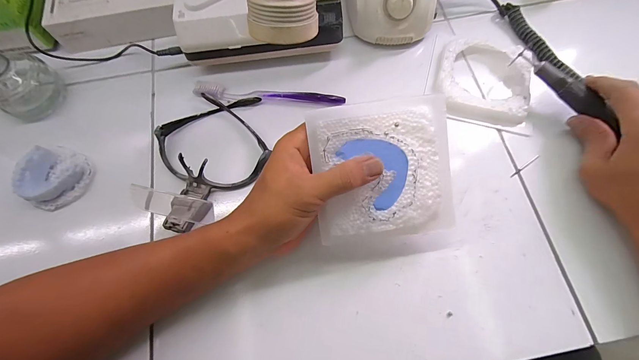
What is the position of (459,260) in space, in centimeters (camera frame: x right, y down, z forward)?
(14.1, 8.1, 30.1)

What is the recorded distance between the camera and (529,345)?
27.3cm

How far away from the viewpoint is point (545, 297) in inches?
11.27

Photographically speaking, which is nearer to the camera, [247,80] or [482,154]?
[482,154]

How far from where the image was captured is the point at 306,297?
0.294 m

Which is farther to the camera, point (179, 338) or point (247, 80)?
point (247, 80)

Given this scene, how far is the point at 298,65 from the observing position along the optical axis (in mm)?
395

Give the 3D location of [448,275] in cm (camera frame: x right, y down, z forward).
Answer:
(12.8, 9.5, 29.7)

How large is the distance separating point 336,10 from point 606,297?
39.7cm

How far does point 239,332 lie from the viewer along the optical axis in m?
0.281

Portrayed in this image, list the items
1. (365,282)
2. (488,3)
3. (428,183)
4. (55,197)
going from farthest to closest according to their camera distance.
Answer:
(488,3) > (55,197) > (365,282) > (428,183)

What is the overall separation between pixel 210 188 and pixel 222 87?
0.442 feet

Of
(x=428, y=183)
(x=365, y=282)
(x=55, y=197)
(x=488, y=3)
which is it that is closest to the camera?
(x=428, y=183)

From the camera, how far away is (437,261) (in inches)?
11.89

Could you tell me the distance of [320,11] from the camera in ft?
1.116

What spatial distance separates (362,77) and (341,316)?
0.278 m

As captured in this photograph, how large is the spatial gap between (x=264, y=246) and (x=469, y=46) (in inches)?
13.66

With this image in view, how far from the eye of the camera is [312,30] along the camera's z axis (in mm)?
263

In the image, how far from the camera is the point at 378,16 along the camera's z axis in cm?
36.4

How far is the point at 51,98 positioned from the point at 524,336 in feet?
1.929

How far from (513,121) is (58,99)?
56.3 cm

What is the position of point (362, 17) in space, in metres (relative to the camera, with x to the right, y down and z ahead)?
(0.054, -0.201, 0.371)
